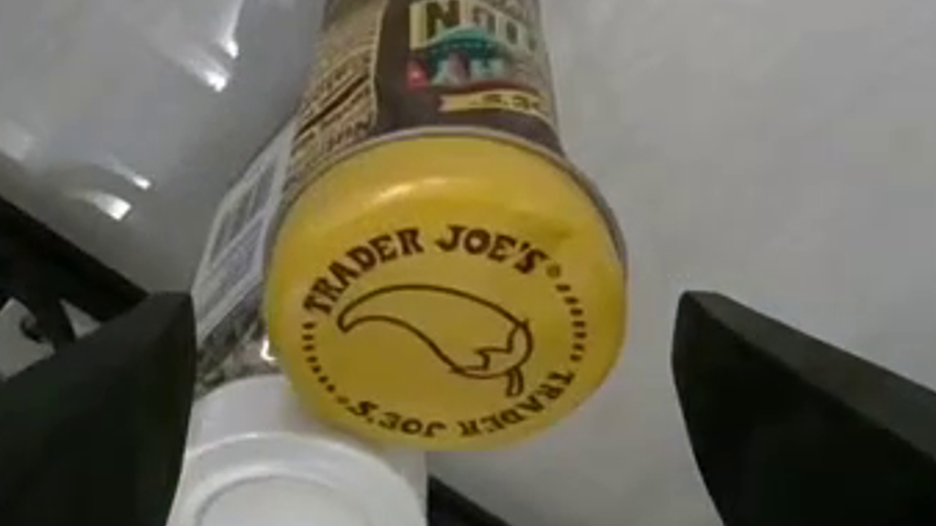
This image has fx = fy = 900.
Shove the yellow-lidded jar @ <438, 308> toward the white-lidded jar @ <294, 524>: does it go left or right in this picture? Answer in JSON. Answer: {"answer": "left"}
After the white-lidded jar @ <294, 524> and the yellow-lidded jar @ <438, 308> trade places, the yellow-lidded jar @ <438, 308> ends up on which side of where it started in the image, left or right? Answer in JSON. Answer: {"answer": "left"}
